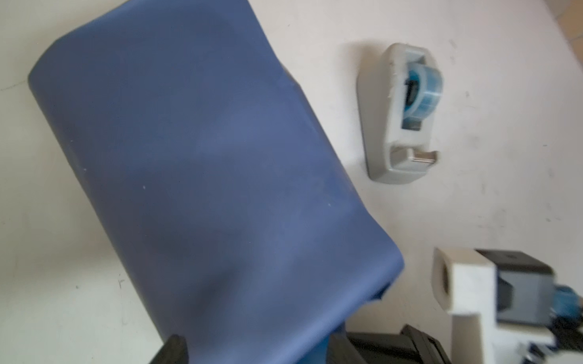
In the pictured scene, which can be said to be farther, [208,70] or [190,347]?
[208,70]

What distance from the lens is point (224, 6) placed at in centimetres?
16.9

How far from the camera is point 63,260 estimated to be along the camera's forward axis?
0.552 ft

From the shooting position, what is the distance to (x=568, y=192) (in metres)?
0.372

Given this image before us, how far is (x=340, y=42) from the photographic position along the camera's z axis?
12.00 inches

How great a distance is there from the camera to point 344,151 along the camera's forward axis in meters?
0.273

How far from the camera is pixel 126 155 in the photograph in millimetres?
139

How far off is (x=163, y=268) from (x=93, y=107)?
0.095 m

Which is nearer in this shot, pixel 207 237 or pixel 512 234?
pixel 207 237

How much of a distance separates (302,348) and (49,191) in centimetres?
20.4

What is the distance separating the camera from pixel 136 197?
0.445 ft

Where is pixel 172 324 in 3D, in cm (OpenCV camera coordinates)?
(-6.2, 6.9, 12.7)

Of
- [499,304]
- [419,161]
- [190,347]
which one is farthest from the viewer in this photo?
[419,161]

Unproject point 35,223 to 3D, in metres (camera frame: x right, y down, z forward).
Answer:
(-0.185, 0.028, 0.168)

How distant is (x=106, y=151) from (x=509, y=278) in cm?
22.5

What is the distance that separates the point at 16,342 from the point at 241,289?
0.162 meters

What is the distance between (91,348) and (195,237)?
0.394 ft

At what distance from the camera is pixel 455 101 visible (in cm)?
34.3

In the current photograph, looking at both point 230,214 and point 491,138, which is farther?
point 491,138

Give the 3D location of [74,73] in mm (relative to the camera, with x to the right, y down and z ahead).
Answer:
(-126, -59, 142)

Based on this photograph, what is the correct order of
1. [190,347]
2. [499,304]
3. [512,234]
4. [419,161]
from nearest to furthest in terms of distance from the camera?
[190,347]
[499,304]
[419,161]
[512,234]

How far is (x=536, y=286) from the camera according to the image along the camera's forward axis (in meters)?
0.152

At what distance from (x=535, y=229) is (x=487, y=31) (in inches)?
9.66
